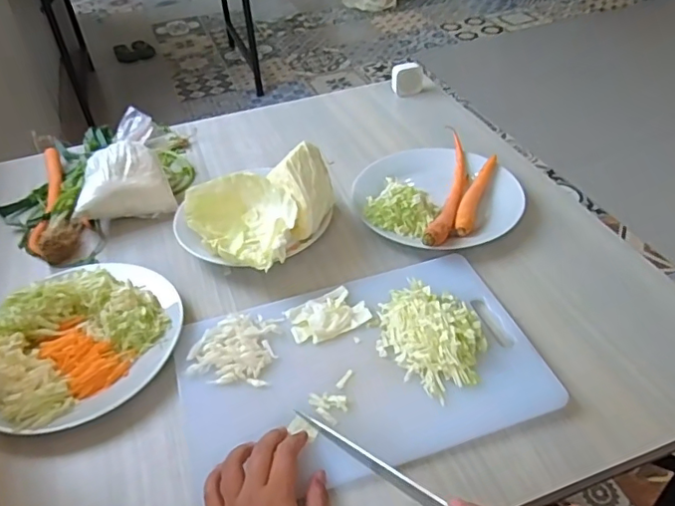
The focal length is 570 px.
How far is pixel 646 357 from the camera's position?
1.884 ft

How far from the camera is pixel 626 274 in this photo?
0.652 meters

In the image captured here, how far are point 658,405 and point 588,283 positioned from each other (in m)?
0.161

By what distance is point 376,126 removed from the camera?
0.980 m

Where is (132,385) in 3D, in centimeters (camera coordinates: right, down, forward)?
(-20.6, 13.4, 56.9)

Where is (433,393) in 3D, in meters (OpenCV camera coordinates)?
(0.092, 0.135, 0.543)

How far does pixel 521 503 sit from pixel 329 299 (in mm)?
272

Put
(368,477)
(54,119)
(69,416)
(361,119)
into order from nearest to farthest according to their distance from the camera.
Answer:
(368,477) → (69,416) → (361,119) → (54,119)

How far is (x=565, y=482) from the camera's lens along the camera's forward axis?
484mm

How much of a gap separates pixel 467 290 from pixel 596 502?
79.2cm

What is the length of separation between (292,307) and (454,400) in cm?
20.8

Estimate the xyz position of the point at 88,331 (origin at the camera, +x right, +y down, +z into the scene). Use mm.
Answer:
(-266, 83, 604)

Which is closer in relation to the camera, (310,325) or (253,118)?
(310,325)

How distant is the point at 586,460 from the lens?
1.632 ft

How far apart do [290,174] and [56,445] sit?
14.54 inches

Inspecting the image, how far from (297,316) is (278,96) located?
2.257 m

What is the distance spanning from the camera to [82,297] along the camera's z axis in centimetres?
62.2

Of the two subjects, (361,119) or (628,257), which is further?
(361,119)

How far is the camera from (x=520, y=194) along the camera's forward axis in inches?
29.80

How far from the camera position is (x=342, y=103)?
1059mm

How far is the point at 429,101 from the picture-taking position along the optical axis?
1.031 m

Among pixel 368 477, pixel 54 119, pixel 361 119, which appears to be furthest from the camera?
pixel 54 119
